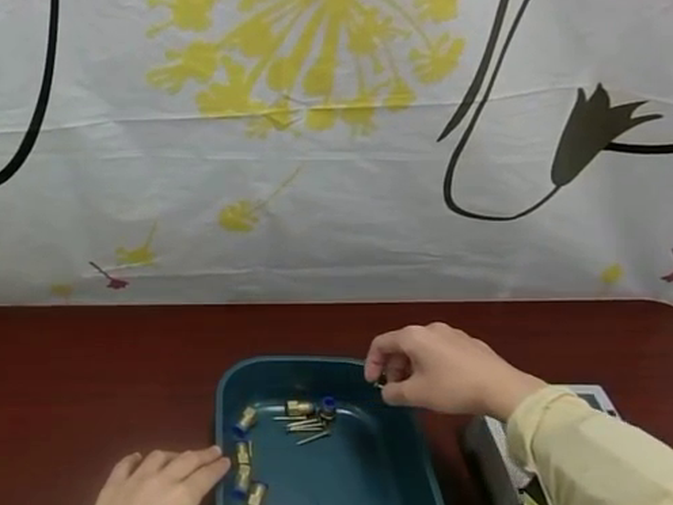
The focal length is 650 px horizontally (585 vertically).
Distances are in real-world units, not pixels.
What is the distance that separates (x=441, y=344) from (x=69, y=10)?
0.382 meters

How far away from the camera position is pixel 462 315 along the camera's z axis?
83.6cm

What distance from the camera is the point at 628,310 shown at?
826 millimetres

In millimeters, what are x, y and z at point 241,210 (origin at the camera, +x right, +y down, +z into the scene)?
(-89, -45, 620)

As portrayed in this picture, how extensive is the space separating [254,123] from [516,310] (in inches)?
17.31

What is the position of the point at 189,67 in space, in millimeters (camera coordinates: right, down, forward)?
(-114, -164, 499)

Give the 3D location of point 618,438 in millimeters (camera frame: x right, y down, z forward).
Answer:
(146, 111, 406)

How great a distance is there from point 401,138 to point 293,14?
6.41 inches

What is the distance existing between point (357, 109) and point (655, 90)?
24.2 centimetres

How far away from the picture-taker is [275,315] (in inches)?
30.27

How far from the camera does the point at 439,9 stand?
20.50 inches

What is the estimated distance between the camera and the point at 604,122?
65.6 cm

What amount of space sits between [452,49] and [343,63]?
0.277 feet

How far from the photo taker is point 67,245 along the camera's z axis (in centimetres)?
60.7

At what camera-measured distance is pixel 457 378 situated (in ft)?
1.557

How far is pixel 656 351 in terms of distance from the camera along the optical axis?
78.0 centimetres

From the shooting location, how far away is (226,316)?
0.765 meters
